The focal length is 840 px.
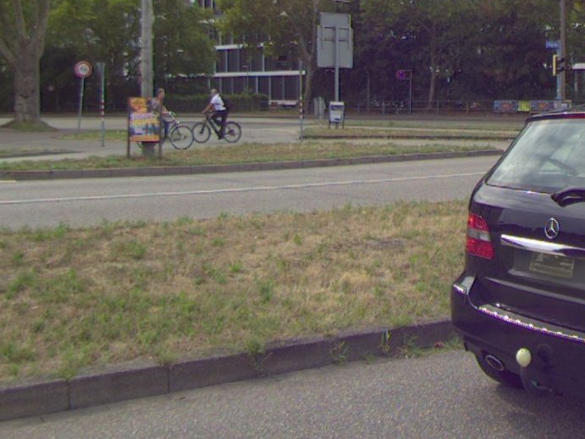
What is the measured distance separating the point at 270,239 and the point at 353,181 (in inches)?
225

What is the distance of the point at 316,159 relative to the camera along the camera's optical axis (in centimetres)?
1839

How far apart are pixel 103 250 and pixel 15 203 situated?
4343 mm

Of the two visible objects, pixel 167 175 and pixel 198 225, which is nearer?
pixel 198 225

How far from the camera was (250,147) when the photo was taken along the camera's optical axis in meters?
20.0

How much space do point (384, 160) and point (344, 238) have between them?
1033 centimetres

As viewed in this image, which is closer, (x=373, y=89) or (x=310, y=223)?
(x=310, y=223)

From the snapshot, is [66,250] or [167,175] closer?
[66,250]

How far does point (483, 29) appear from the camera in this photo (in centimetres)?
5422

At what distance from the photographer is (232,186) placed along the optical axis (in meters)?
12.4

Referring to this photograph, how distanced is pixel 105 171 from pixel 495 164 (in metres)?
12.4

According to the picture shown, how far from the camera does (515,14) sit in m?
51.3

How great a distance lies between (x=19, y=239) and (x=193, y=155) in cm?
1030

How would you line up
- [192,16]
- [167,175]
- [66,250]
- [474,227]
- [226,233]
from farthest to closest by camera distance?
[192,16] > [167,175] > [226,233] > [66,250] > [474,227]

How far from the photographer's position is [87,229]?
288 inches

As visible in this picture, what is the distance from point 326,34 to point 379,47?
2164cm

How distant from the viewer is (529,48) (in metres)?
49.5

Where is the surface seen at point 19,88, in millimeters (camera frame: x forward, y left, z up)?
(48166, 14519, 6955)

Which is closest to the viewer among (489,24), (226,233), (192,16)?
(226,233)

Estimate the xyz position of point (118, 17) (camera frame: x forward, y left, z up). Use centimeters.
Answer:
(7860, 1561, 1779)

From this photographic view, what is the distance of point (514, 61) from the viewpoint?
5030 cm

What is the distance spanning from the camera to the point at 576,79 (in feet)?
161

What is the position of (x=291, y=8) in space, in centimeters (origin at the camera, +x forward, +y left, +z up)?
(6383, 10, 1553)
